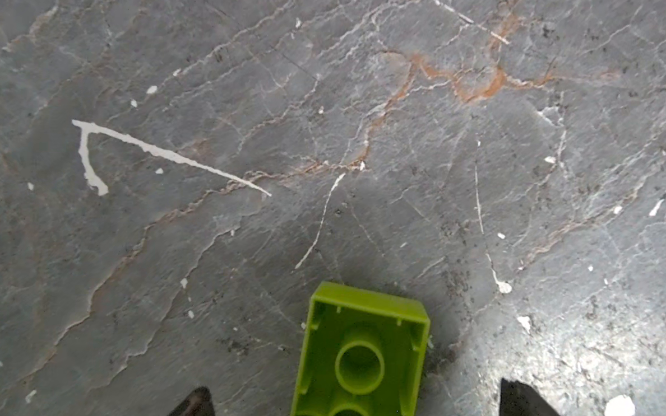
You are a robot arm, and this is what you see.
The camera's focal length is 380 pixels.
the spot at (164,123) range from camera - 0.128 m
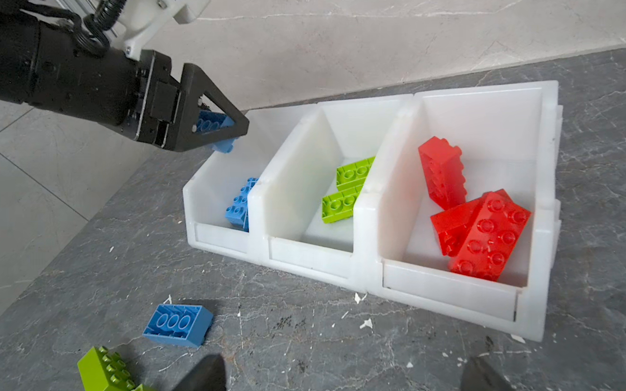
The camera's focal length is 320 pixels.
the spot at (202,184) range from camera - 0.398 m
